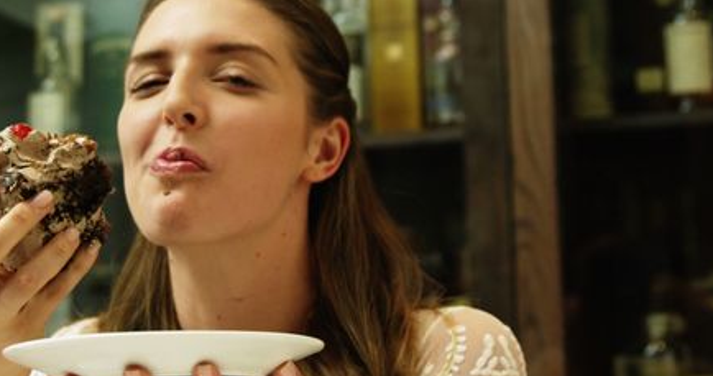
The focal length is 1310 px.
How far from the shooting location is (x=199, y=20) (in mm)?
1439

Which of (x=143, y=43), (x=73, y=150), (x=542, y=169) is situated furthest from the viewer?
(x=542, y=169)

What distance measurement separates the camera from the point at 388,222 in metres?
1.62

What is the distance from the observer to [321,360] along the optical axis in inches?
57.9

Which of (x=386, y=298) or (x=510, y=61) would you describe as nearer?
(x=386, y=298)

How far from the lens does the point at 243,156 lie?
1352 mm

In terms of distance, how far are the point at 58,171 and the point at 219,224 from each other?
19 cm

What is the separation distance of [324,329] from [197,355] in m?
0.56

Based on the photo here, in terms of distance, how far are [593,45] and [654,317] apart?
43cm

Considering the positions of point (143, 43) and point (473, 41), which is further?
point (473, 41)

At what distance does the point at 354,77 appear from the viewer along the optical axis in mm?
2132

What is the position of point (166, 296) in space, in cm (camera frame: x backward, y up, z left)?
(-156, -13, 23)

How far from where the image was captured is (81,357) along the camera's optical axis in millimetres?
943

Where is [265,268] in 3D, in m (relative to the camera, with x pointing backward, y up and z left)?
(-1.47, -0.09, 0.10)

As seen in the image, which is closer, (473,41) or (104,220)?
(104,220)

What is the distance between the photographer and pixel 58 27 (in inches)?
89.9

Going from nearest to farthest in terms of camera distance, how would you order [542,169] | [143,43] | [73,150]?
[73,150]
[143,43]
[542,169]

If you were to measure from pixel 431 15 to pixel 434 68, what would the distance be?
9 centimetres

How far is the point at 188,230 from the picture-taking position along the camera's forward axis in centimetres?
130

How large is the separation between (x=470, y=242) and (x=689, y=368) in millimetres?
388

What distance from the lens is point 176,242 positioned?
1317mm

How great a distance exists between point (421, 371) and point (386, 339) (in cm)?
8

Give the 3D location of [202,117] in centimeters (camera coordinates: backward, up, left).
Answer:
(-133, 7, 16)
